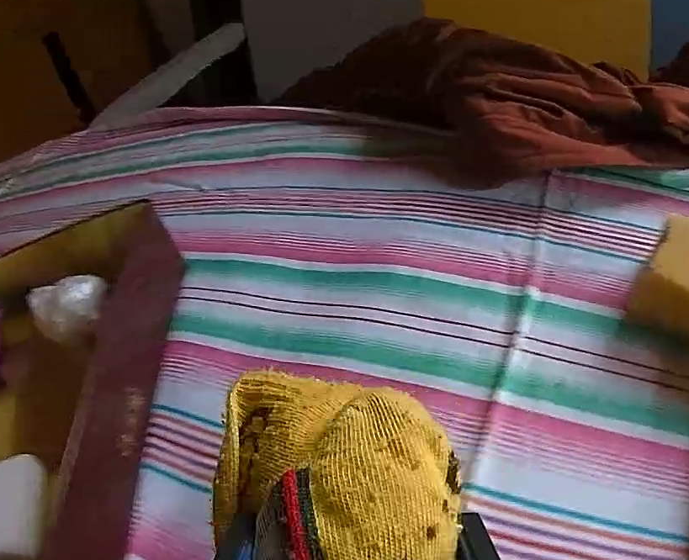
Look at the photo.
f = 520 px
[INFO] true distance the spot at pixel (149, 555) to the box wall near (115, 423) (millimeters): 58
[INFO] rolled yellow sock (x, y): (368, 482)
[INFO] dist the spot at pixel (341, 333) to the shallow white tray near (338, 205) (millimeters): shallow white tray not visible
